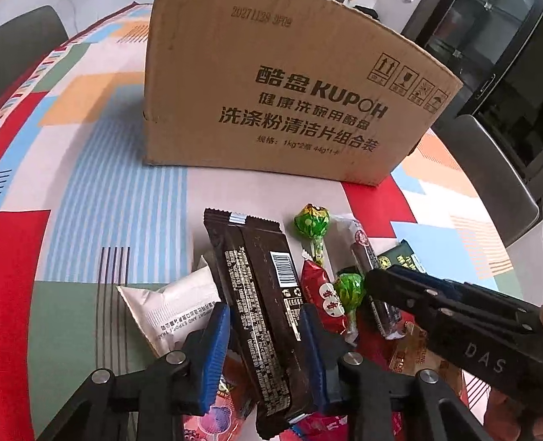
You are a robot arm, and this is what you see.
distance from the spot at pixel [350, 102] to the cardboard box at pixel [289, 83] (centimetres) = 4.7
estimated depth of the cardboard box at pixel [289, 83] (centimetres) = 14.5
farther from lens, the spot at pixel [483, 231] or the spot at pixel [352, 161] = spot at pixel [483, 231]
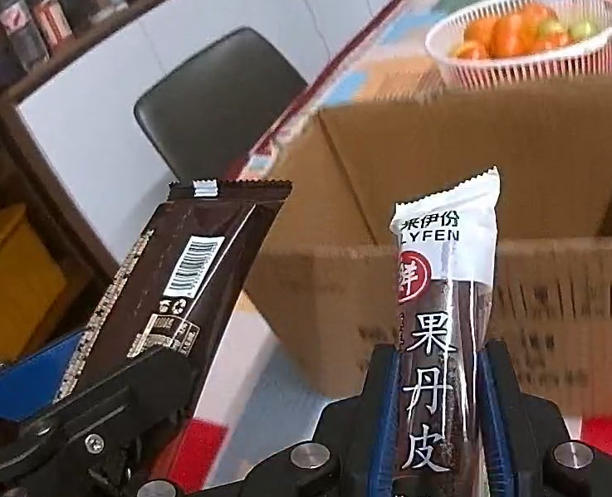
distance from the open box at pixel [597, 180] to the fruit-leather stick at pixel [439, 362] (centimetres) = 25.2
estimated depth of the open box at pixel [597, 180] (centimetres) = 29.1
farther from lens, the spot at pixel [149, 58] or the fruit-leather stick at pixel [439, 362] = spot at pixel [149, 58]
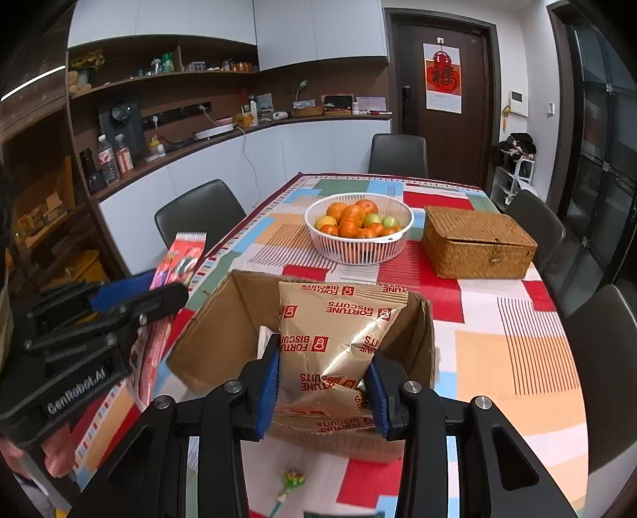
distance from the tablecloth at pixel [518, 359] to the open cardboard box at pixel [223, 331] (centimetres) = 44.7
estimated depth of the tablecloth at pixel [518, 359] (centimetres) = 29.0
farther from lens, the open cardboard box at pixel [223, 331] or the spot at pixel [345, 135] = spot at pixel [345, 135]
